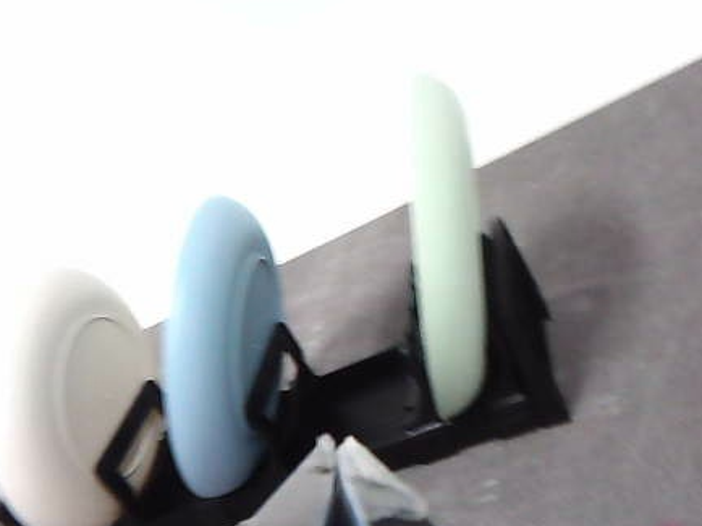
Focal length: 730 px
Distance of the blue plate at pixel (225, 314) from the gripper fingertips (centimetres)?
Distance is 29.3 cm.
